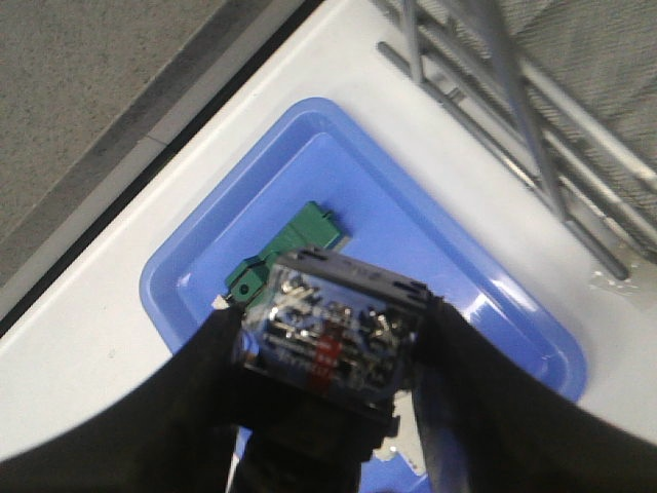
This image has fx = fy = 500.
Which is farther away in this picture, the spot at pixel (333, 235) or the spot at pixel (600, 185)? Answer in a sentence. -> Checking the spot at pixel (333, 235) against the spot at pixel (600, 185), the farther from the camera turns out to be the spot at pixel (333, 235).
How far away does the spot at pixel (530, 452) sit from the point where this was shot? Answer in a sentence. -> The range from the camera to the spot at pixel (530, 452) is 0.065 meters.
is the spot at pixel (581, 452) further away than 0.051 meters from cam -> yes
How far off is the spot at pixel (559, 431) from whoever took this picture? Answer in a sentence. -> In this image, the depth of the spot at pixel (559, 431) is roughly 0.069 meters.
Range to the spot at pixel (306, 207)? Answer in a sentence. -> The distance from the camera to the spot at pixel (306, 207) comes out to 0.431 meters.
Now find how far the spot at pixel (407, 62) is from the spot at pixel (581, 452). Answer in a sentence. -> A string stretched from the spot at pixel (581, 452) to the spot at pixel (407, 62) would measure 0.420 meters.
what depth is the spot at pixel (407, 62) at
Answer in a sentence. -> In camera coordinates, the spot at pixel (407, 62) has a depth of 0.446 meters.
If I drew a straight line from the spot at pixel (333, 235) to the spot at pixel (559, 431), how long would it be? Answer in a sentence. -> The segment joining the spot at pixel (333, 235) and the spot at pixel (559, 431) has a length of 0.352 meters.
